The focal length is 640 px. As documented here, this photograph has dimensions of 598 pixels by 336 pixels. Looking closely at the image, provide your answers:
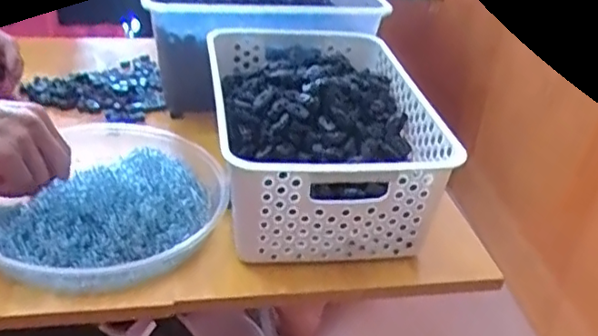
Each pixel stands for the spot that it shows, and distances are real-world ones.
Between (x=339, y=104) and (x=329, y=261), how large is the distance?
0.153m

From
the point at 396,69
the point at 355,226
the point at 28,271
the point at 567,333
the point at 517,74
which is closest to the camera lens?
the point at 28,271

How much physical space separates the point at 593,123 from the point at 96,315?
2.874ft

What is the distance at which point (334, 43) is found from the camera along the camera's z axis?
754 millimetres

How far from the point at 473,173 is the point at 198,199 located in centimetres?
97.6

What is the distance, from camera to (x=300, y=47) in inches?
29.53

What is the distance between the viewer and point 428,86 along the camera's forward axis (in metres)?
1.692

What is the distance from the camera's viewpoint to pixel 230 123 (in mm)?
615

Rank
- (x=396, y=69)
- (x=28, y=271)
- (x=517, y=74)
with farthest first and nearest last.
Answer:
(x=517, y=74)
(x=396, y=69)
(x=28, y=271)

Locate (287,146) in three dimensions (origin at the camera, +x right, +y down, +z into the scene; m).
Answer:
(-0.011, -0.020, 0.594)

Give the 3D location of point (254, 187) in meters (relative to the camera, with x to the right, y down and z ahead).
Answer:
(-0.034, 0.015, 0.499)

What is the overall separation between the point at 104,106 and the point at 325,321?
0.623m

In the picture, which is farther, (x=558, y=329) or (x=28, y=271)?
(x=558, y=329)

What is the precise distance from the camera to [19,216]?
51.4 centimetres

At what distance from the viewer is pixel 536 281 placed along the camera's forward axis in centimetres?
122.8

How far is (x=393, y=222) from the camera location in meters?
0.544

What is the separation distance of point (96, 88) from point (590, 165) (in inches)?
31.25

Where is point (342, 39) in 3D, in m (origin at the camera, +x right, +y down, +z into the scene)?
(0.051, -0.152, 0.756)

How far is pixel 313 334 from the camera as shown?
3.835 ft

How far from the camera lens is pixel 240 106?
2.054 feet

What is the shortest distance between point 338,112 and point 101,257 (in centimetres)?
25.4

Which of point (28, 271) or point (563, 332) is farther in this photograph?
point (563, 332)

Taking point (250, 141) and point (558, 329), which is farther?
point (558, 329)
